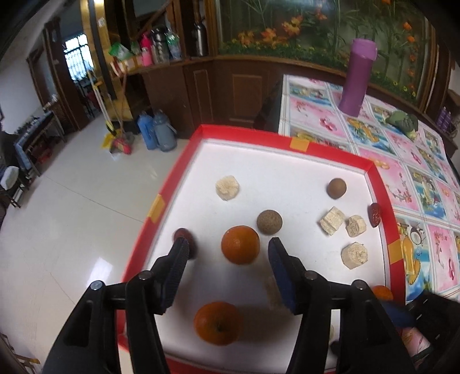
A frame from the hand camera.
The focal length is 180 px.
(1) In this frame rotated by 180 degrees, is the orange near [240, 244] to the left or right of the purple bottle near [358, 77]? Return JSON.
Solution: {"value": "right"}
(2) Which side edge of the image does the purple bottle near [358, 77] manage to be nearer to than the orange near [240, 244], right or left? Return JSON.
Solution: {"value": "right"}
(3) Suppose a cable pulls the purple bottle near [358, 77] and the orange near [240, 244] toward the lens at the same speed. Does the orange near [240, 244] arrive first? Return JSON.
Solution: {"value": "yes"}
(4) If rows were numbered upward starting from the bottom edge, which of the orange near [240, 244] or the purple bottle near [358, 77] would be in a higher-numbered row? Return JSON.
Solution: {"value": "the purple bottle"}
